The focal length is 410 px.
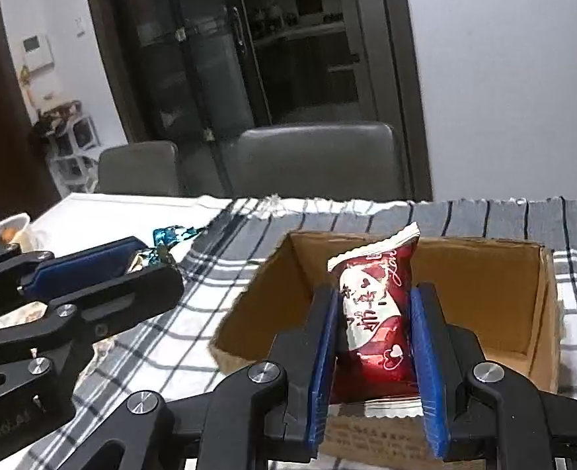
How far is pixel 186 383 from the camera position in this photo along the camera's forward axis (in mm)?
459

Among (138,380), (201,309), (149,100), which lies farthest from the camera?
(149,100)

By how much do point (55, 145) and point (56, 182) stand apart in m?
0.272

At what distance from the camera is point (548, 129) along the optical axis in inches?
44.33

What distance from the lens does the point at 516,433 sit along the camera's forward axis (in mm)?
59

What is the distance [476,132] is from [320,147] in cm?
78.3

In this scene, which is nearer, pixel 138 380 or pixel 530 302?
pixel 530 302

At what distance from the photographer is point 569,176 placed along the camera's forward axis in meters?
1.183

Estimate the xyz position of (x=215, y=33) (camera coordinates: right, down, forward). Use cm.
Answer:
(-35.0, -85.1, 160.3)

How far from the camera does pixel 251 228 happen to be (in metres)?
0.722

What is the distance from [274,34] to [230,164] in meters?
1.977

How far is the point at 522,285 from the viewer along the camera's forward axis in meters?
0.295

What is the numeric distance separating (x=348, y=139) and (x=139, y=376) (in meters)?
0.535

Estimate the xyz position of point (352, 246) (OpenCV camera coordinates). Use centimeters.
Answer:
(5.5, 1.0, 35.1)

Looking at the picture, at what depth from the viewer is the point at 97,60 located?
6.114 feet

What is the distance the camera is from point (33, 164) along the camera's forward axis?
208.5 cm

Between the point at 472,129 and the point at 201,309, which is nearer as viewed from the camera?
the point at 201,309

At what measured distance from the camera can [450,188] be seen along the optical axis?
56.73 inches

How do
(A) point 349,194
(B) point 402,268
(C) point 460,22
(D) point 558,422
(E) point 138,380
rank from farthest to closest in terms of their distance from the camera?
(C) point 460,22 > (A) point 349,194 > (E) point 138,380 > (B) point 402,268 > (D) point 558,422

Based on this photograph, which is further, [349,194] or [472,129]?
[472,129]

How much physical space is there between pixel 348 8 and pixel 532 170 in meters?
0.958

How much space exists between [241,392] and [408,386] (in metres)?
0.050

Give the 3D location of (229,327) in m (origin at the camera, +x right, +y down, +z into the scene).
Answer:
(-0.047, 0.071, 0.308)
